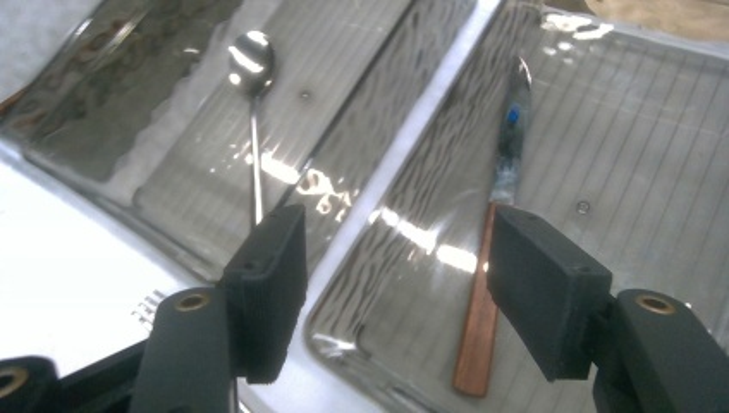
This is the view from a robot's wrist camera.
Operator: How far into the scene is the spot at (449, 97), counting from the camera (m)? Tell me briefly.
Robot: About 0.160 m.
Operator: depth from camera for the spot at (255, 391)
(in m) Tell me briefly.
Robot: It's about 0.207 m away.
Operator: the knife located at (477, 336) vs the spot at (403, 195), which is further away
Tell me briefly.
Robot: The knife located at (477, 336) is more distant.
Operator: Judging by depth only, is the spot at (563, 315) nearer to the viewer than the spot at (709, 214)?
Robot: Yes.
Operator: closer to camera: the spot at (453, 307) or the spot at (71, 279)? Tell me briefly.
Robot: It's the spot at (453, 307).
Operator: I need the actual distance from the spot at (709, 214) to the knife located at (477, 336), not the on-screen one. (in m) Tell me briefly.
Robot: 0.137 m or so.
